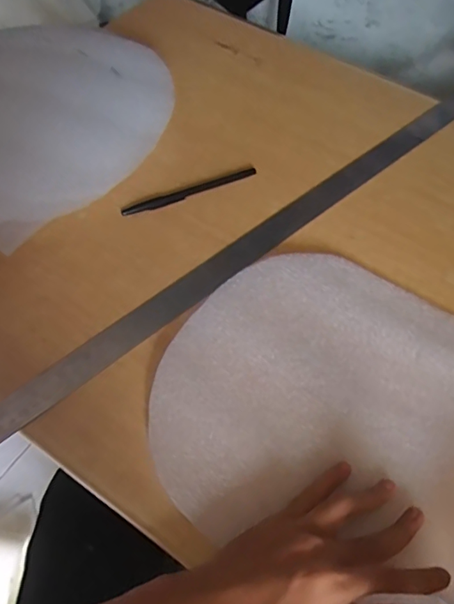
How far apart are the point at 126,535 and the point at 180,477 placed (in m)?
0.25

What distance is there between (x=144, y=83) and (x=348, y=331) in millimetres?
346

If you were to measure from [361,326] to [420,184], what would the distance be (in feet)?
0.65

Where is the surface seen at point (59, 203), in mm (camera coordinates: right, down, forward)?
(-164, -96, 472)

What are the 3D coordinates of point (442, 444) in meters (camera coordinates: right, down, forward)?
(0.162, 0.108, 0.365)

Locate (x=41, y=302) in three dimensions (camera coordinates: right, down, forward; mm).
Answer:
(-167, 1, 436)

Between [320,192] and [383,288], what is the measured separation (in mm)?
131

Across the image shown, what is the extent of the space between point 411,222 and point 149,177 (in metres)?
0.27

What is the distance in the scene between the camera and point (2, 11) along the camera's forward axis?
1.04m

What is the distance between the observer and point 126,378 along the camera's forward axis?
0.39m

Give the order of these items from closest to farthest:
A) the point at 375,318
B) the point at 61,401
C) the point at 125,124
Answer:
1. the point at 61,401
2. the point at 375,318
3. the point at 125,124

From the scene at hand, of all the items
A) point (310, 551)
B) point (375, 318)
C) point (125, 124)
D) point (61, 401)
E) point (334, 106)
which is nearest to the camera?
point (310, 551)

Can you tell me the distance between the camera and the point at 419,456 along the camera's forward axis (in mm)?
361

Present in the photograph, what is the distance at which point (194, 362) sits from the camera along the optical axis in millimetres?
382

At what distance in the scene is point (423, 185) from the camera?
0.51 m

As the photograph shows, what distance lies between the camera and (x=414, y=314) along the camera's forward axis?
0.42m

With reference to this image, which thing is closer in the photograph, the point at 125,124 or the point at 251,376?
the point at 251,376

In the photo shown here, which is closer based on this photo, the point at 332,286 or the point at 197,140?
the point at 332,286

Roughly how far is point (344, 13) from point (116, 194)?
64.0 centimetres

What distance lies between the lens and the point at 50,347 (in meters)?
0.42

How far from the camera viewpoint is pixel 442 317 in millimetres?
425

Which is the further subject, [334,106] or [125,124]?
[334,106]

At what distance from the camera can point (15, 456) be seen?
3.494 ft
